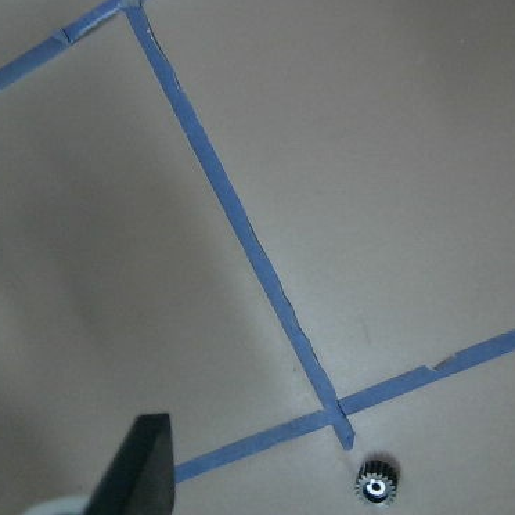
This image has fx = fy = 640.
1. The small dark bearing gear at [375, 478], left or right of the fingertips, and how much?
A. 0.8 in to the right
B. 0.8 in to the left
A
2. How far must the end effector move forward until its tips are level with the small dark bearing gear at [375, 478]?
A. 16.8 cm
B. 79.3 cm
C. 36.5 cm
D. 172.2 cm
A
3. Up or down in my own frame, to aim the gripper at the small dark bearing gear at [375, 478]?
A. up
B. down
B
